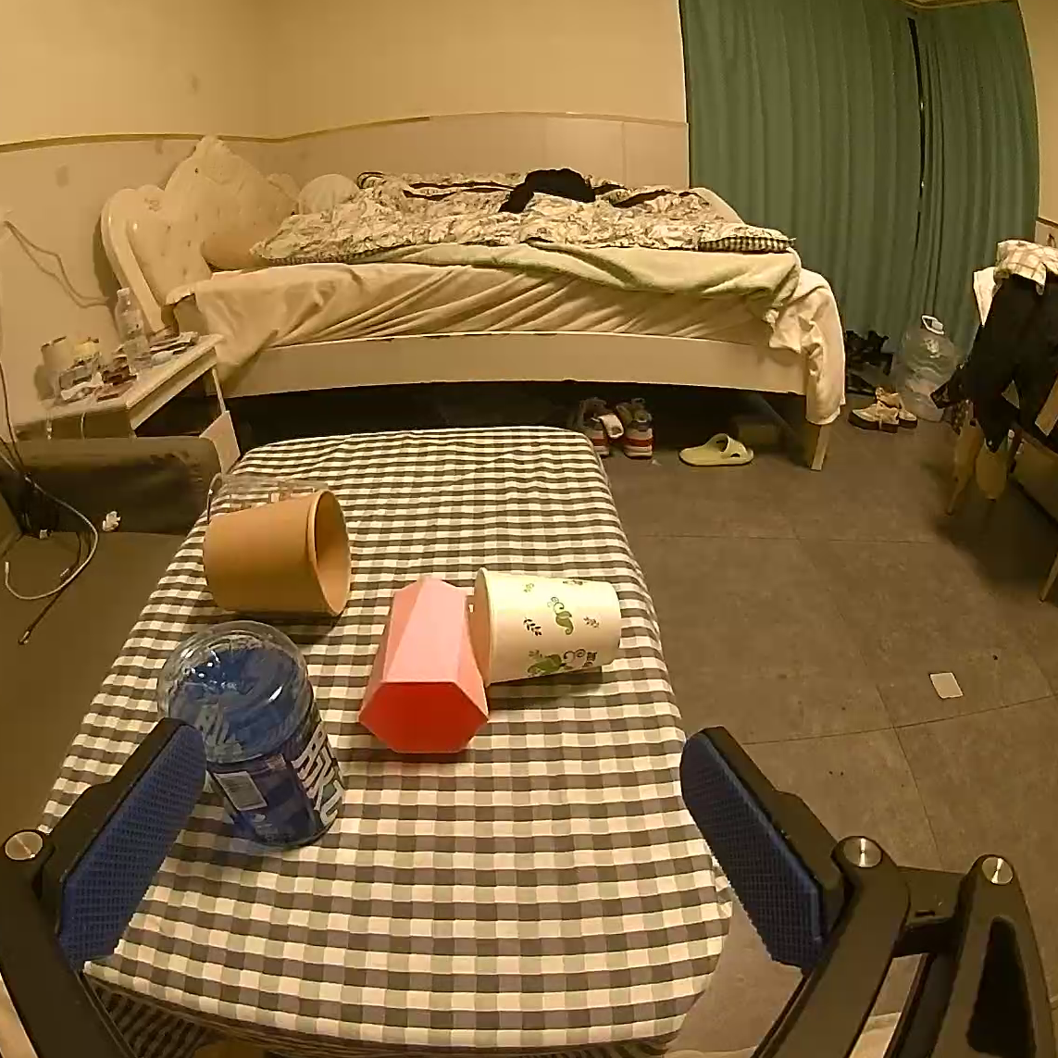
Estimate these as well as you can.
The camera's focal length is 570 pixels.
1. Does moving the brown paper cup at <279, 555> to the image centre require increasing its x-coordinate?
Yes.
2. Suppose the brown paper cup were placed in the blue plastic bottle at <238, 681>'s spot. Would it appear smaller in the camera image than it does now?
No.
